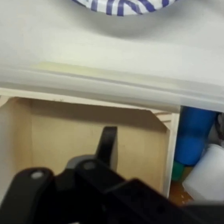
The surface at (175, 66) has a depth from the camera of 26.7 centimetres.
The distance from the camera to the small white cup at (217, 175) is 25.0 centimetres.
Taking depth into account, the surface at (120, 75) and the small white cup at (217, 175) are 12.4 centimetres apart.
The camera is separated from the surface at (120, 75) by 27.0 centimetres.
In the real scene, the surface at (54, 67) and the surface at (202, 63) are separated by 13.6 centimetres, point to point.
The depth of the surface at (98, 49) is 27.5 centimetres.
